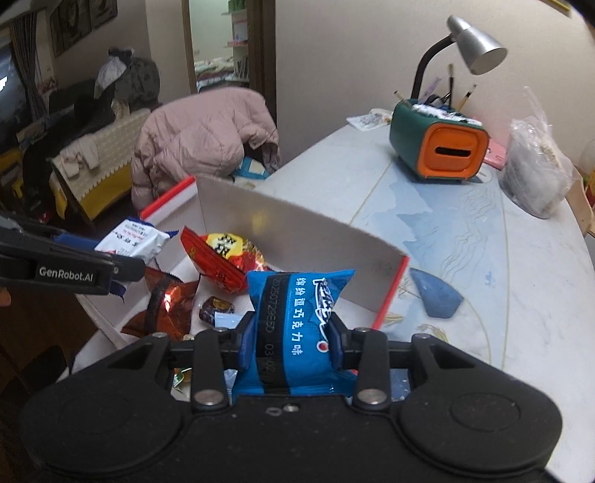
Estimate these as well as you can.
From the lens, the spot at <465, 118> is about 17 inches away.
The depth of the spot at <203, 93> is 35 inches.
In this image, the depth of the spot at <444, 230> is roughly 17 inches.
